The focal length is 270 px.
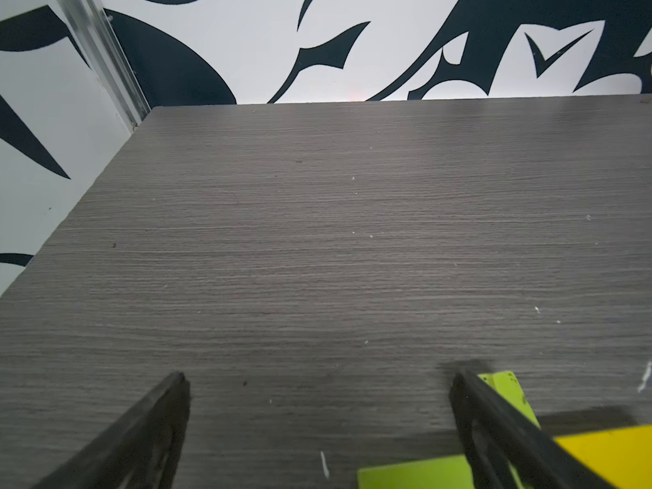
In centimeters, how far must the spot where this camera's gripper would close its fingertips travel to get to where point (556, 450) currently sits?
6.4

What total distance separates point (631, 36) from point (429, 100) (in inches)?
9.96

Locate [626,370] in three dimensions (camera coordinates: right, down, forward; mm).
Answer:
(173, 68, 166)

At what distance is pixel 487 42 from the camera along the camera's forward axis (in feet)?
1.176

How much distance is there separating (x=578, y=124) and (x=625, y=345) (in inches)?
11.57

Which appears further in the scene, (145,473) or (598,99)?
(598,99)

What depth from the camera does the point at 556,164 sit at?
291mm

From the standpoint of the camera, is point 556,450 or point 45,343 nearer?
point 556,450

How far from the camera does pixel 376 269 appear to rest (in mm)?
211

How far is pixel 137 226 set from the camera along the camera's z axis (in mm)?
248

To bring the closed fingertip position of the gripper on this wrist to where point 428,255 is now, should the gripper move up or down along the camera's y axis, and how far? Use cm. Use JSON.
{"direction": "up", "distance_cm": 3.9}

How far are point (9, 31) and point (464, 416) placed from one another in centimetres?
47.9

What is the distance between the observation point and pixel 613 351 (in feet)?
0.564

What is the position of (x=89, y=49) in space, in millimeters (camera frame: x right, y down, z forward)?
(-313, -241, 340)

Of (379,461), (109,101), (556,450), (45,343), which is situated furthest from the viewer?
(109,101)

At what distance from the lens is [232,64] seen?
38.4 centimetres

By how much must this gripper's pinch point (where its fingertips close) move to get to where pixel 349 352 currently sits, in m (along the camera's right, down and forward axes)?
(0.018, 0.016, 0.076)

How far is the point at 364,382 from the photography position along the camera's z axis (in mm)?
163

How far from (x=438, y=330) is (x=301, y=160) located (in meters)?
0.214

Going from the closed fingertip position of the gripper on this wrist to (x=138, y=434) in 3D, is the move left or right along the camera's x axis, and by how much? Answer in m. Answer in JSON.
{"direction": "left", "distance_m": 0.046}

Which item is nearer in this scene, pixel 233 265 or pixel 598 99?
pixel 233 265

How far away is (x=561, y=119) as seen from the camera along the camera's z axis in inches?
13.97

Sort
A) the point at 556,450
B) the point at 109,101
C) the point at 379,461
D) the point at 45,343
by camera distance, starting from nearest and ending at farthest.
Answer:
the point at 556,450
the point at 379,461
the point at 45,343
the point at 109,101

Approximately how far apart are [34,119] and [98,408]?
0.317 meters

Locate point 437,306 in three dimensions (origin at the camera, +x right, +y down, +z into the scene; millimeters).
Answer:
(76, 39, 192)

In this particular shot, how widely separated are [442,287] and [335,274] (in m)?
0.077

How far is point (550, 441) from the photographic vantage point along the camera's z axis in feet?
0.229
